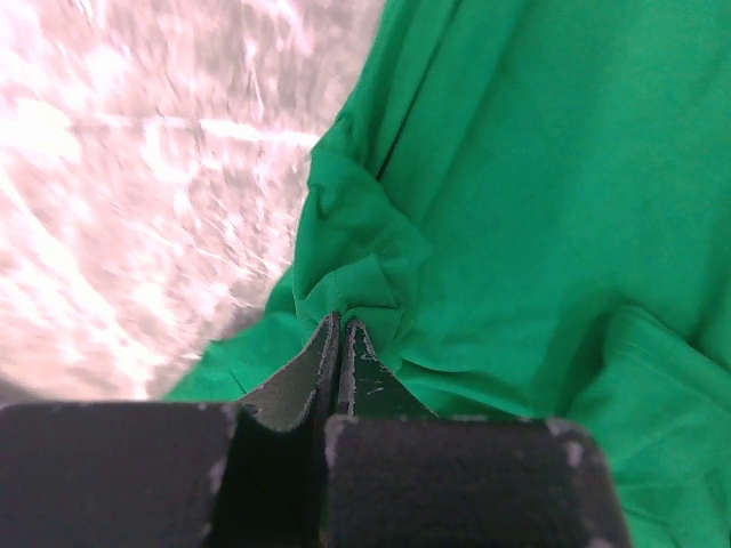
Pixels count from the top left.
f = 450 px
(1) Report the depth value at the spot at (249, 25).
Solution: Approximately 21.2 cm
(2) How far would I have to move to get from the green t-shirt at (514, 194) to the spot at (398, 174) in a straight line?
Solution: Approximately 5.4 cm
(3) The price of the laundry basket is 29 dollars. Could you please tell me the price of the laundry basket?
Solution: 29 dollars
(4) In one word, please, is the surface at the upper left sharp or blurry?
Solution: Blurry
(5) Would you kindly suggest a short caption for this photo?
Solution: Gripper pinching a piece of fabric
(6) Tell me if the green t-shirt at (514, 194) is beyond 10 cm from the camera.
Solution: Yes
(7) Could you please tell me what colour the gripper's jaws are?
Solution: Black or dark grey
